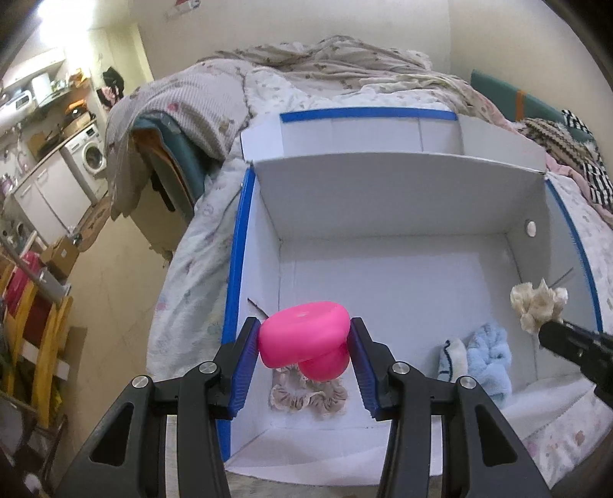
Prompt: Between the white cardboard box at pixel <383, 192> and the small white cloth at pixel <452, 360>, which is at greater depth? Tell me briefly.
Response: The white cardboard box is the more distant one.

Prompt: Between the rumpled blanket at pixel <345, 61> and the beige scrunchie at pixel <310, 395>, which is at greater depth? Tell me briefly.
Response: The rumpled blanket is the more distant one.

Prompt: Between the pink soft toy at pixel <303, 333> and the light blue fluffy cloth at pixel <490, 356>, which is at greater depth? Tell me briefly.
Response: The light blue fluffy cloth is the more distant one.

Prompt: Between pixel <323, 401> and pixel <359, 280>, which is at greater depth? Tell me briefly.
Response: Pixel <359, 280> is the more distant one.

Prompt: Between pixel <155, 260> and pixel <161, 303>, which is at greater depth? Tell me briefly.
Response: Pixel <155, 260> is the more distant one.

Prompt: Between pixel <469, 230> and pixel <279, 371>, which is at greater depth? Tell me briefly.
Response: Pixel <469, 230> is the more distant one.

